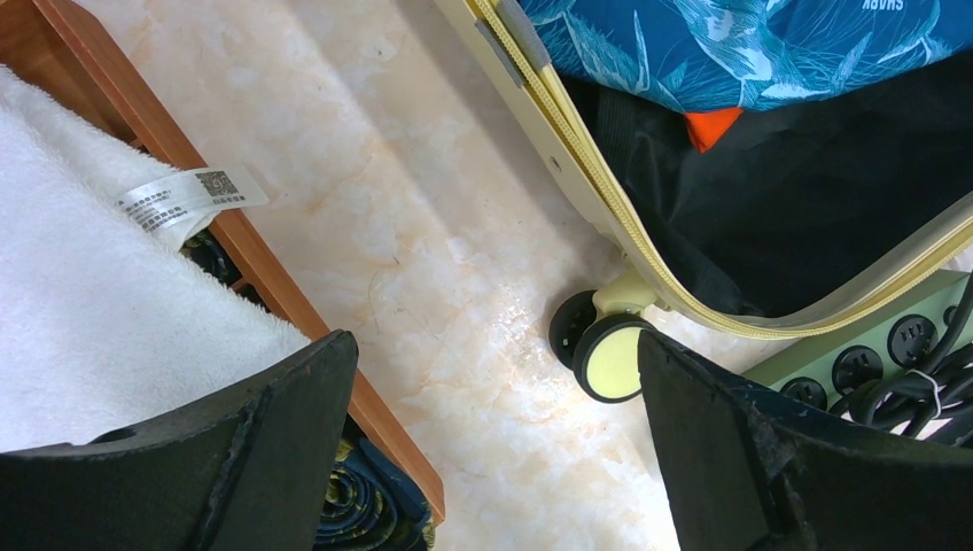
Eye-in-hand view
Between the white towel near (133, 335) and the image centre, which has the smaller pixel x-coordinate, the centre or the object?
Answer:
The object
If a hook dragged the blue patterned garment near (703, 56) horizontally until it lined up with the picture's centre, would it move right or left?
Answer:
Left
Which side border of the image, left or right, has less space between it and the orange towel near (707, 125)?
Answer:
Right
